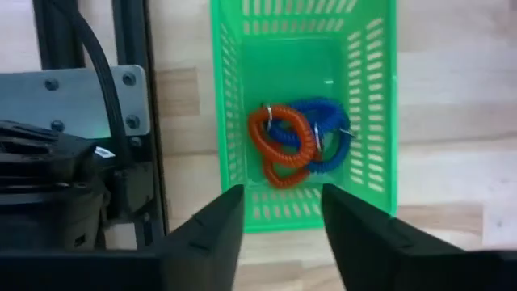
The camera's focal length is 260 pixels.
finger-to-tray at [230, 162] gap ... 3 inches
